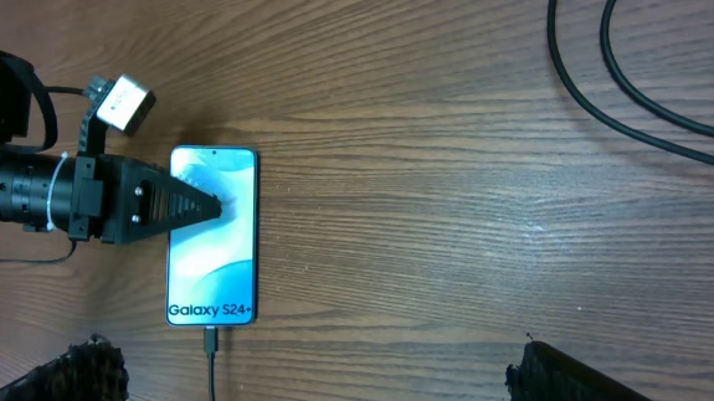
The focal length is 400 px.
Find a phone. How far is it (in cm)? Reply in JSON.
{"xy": [210, 299], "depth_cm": 34.8}
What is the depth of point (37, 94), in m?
0.314
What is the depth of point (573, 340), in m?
0.246
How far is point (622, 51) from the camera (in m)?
0.247
